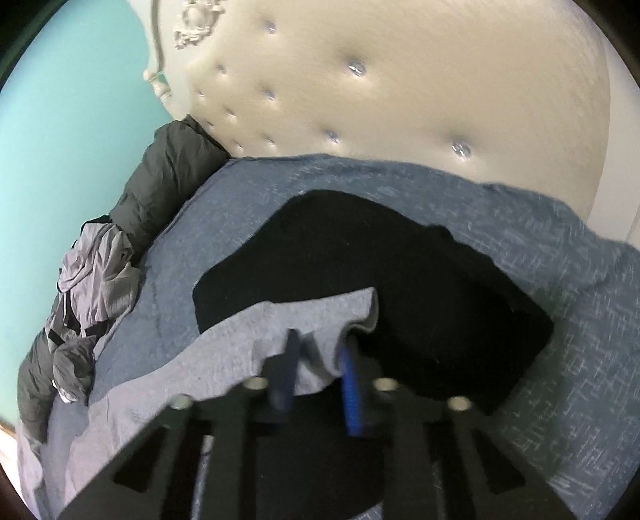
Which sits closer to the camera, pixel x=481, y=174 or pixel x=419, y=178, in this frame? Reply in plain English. Of the two, pixel x=481, y=174 and pixel x=419, y=178, the one nearest the camera is pixel x=481, y=174.
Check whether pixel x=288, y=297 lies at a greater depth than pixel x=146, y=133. No
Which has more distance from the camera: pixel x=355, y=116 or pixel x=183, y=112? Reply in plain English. Given pixel x=183, y=112 and pixel x=355, y=116, the farther one from the lens is pixel x=183, y=112.
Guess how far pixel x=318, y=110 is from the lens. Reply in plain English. Relative to the camera, pixel x=318, y=110 sits at a depth of 29.3 centimeters.
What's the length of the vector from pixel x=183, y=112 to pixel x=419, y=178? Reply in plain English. The distance separating pixel x=183, y=112 and pixel x=419, y=178 is roughly 86.6 centimeters.
